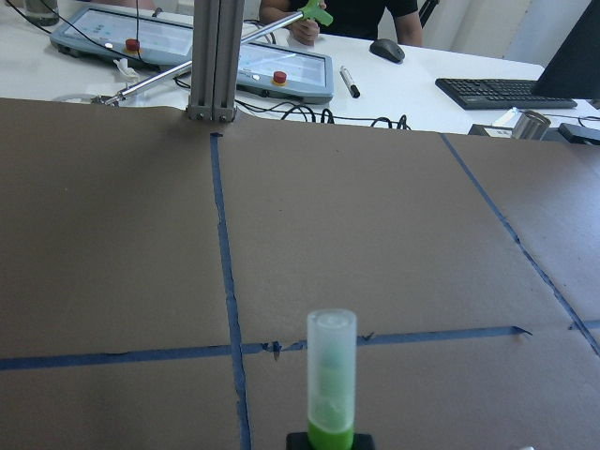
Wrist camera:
(1) What's the z-distance of the surface at x=298, y=172 from the camera?
Solution: about 60.1 cm
(2) camera distance: the surface at x=104, y=20 less than the surface at x=37, y=307?
Solution: no
(3) Please compare the surface at x=431, y=152 and the surface at x=247, y=350 and say which is nearer to the camera.
Solution: the surface at x=247, y=350
(4) what is distance between the surface at x=289, y=395 and the surface at x=37, y=307
Solution: about 23.3 cm
(5) Estimate depth: the surface at x=289, y=395.
Solution: about 37.0 cm
